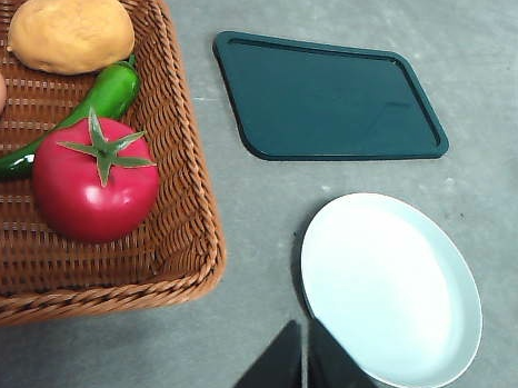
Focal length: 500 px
From the wrist camera's view, which side of the orange rounded fruit at (x=70, y=29) faces toward the gripper: right or left?
(A) left
(B) right
B
If you had to point to where the tomato at (x=95, y=181) isn't, would you point right or left of centre?
(A) left
(B) right
B
Trimming the picture strip by strip from its top, does the green pepper at (x=110, y=92) survive longer than the tomato at (x=95, y=181)?
(A) no
(B) yes
A
If the picture loses rows of pixels from its top, does the orange rounded fruit at (x=70, y=29) outlast the tomato at (x=95, y=181)?
(A) no
(B) yes
A
